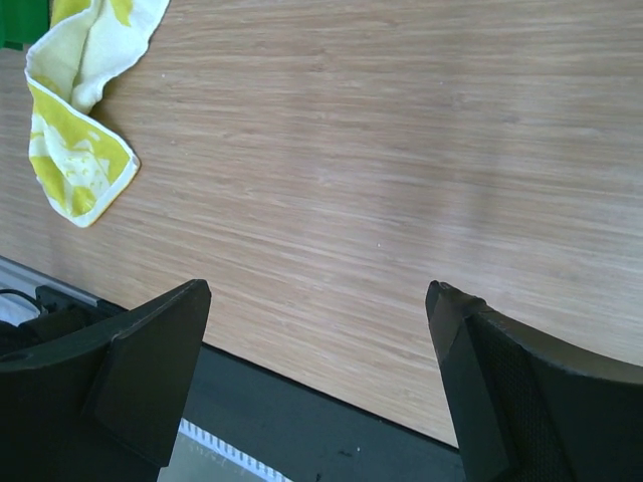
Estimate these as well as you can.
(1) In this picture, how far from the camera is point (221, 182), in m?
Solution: 0.363m
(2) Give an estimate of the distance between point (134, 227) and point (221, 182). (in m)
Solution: 0.144m
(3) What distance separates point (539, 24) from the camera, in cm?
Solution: 22.5cm
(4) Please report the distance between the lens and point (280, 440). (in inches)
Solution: 15.3in
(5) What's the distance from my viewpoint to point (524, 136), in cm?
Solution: 23.9cm
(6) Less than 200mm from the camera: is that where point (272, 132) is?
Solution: nope
